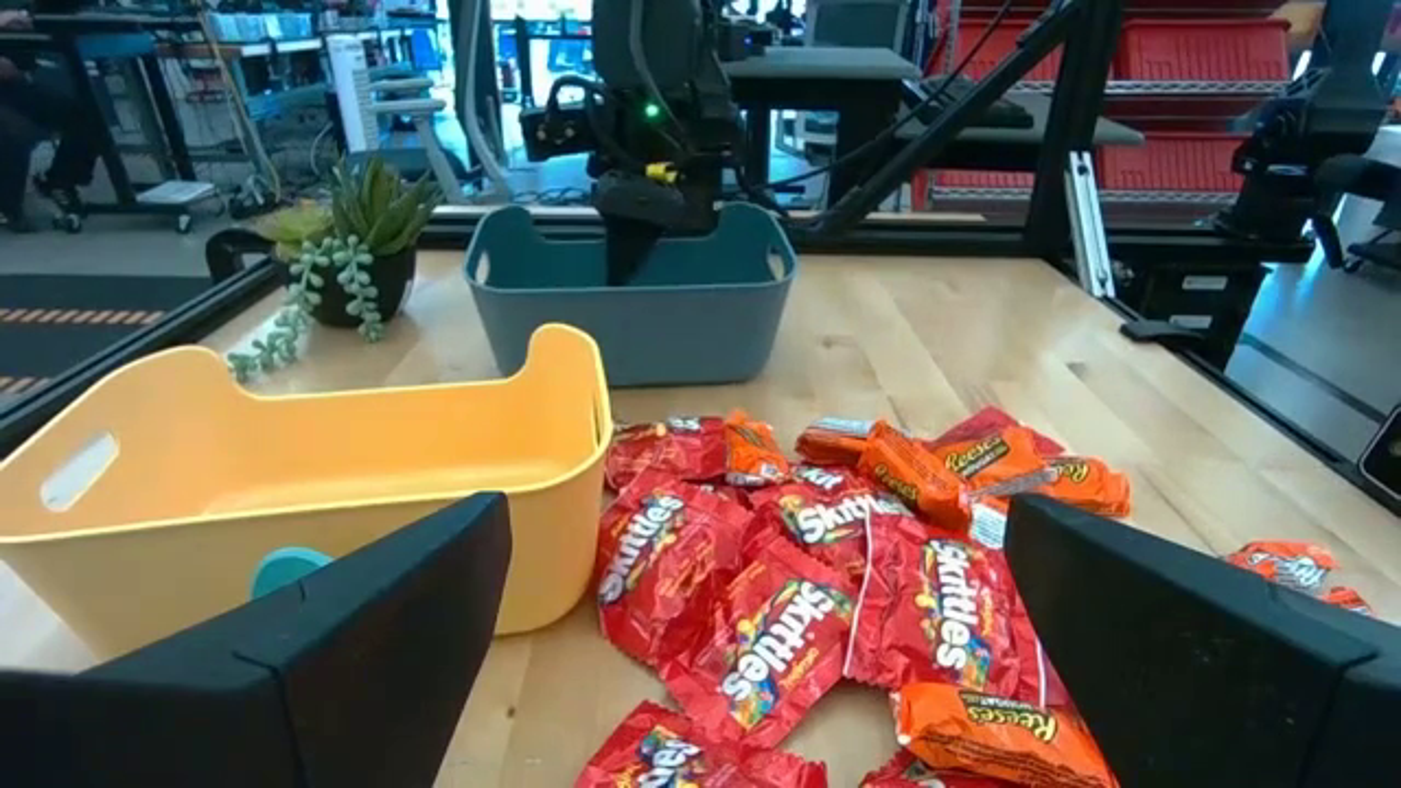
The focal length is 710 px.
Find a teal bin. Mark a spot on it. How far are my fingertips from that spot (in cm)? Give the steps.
Where the fingertips would meet: at (772, 526), depth ≈ 11.0 cm
Teal bin: at (684, 327), depth ≈ 43.1 cm
Ahead = object depth - fingertip depth = 43.1 - 11.0 = 32.1 cm
Right of the fingertips ≈ -2.4 cm
Down from the fingertips ≈ -6.4 cm
Distance = √(ahead² + right² + down²) = √(32.1² + (-2.4)² + (-6.4)²) = 32.8 cm
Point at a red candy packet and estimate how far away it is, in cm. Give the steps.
Pixel: (756, 670)
Opposite edges: (698, 733), (833, 572)
Size in pixels = √((833 - 698)² + (733 - 572)²) = 210 px
Real size ≈ 8.1 cm
Depth = focal length · real size / size in pixels = 710 · 8.1 / 210 = 27.4 cm
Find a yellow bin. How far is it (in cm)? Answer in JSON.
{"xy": [187, 473], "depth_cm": 32.2}
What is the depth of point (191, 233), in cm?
321.0
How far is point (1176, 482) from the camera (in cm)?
38.0
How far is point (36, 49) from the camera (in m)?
2.986
